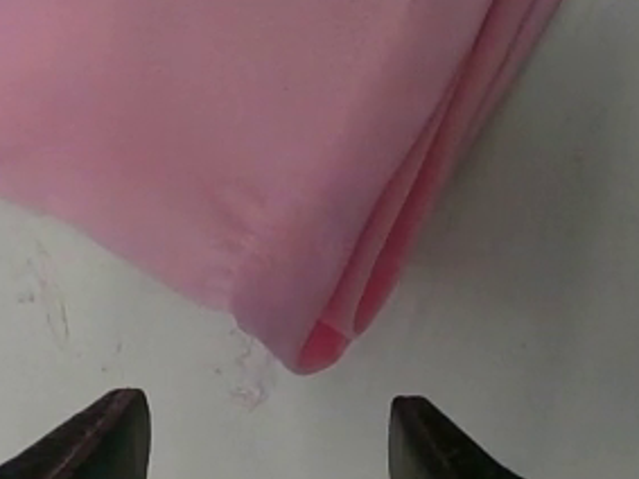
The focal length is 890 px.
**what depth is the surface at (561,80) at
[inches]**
6.1 in

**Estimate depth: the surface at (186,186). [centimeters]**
18.6 cm

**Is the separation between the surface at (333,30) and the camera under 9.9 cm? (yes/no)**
no

